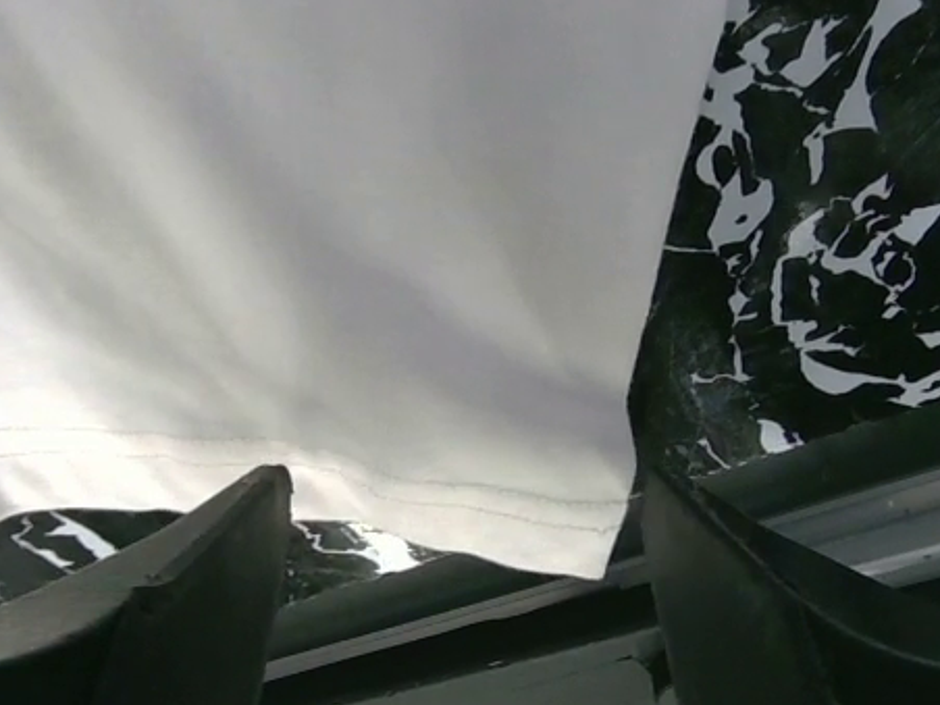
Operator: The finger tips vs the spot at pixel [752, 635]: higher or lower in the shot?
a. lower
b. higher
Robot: b
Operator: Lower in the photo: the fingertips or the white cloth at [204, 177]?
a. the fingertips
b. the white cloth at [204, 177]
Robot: a
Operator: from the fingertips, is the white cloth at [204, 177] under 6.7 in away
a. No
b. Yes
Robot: b
